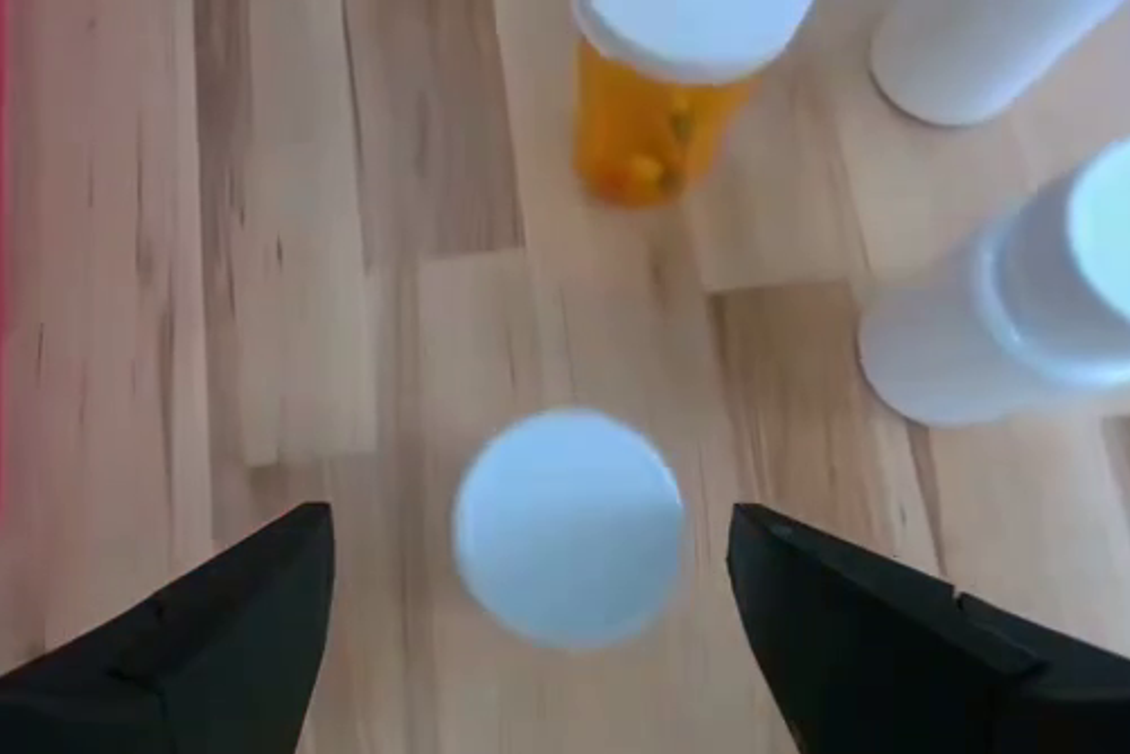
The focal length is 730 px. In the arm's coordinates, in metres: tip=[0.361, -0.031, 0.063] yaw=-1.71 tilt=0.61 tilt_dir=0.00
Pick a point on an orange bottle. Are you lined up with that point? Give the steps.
Orange bottle: pixel (675, 91)
Spot straight below the gripper: (544, 530)
Offset right in the image ≈ 0.026 m
Offset up in the image ≈ 0.085 m
Image right, in the arm's axes = (cos(yaw), sin(yaw)) = (cos(-1.71), sin(-1.71)) = (-0.139, -0.990)
Image up, in the arm's axes = (-sin(yaw), cos(yaw)) = (0.990, -0.139)
Move = offset right × image right + offset up × image up = 0.026 × (-0.139, -0.990) + 0.085 × (0.990, -0.139) = (0.081, -0.038) m
Goal = tip + move = (0.361, -0.031) + (0.081, -0.038) = (0.442, -0.069) m
Distance to move = √(0.081² + (-0.038)²) = 0.089 m
Lined up (within 0.02 m)? 0.089 ≥ 0.02, so no
